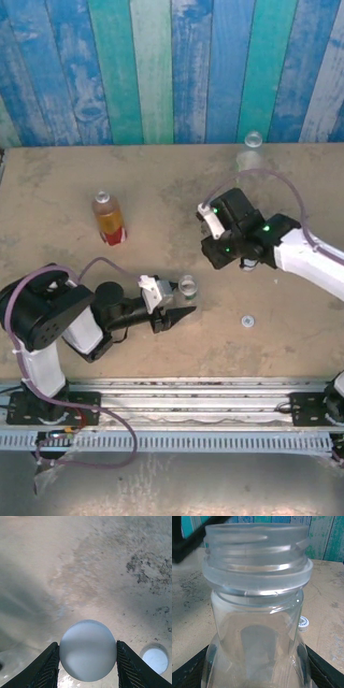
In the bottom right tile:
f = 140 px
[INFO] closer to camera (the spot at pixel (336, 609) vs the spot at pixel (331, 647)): spot at pixel (331, 647)
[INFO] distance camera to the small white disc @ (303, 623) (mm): 228
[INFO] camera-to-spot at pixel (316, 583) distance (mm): 382
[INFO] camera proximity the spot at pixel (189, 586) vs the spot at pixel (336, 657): spot at pixel (336, 657)
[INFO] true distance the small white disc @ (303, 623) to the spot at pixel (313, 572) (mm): 280
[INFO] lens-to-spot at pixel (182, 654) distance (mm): 188
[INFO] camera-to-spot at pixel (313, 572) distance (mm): 452
